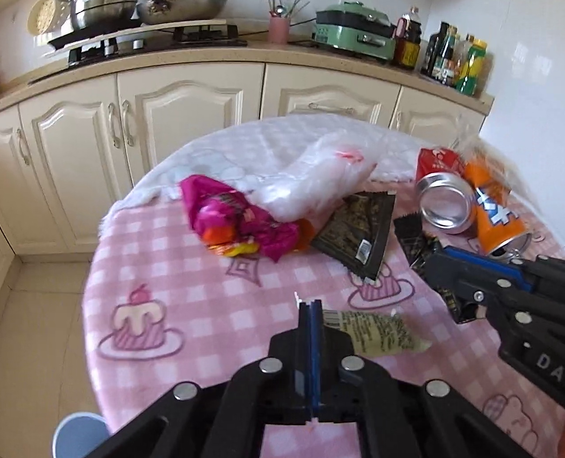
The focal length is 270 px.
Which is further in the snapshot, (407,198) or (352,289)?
(407,198)

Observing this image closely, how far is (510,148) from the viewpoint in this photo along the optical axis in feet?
2.220

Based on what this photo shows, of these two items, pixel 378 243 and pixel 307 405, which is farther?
pixel 378 243

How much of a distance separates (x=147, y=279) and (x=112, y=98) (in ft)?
2.286

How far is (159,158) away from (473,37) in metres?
1.172

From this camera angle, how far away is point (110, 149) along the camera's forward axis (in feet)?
2.260

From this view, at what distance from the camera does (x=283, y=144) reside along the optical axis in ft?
1.071

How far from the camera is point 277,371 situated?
0.247ft

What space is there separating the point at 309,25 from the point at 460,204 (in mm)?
1122

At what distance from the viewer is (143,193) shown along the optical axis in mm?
228

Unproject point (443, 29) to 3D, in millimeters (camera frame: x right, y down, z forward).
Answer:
(595, -792, 706)

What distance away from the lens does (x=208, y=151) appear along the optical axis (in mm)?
298

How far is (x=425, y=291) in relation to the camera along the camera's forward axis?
178mm

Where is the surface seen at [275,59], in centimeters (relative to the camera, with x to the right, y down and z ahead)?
(-2.7, -43.3, 60.2)

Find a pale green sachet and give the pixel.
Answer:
[374,331]

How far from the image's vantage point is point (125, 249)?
180 millimetres

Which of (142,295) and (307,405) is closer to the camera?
(307,405)

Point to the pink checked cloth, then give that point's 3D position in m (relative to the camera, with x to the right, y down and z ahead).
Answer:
[198,299], at (-0.051, 0.042, 0.157)

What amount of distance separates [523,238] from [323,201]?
7.69 inches

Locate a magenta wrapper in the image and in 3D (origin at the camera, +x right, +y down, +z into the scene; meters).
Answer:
(234, 217), at (-0.030, -0.007, 0.169)
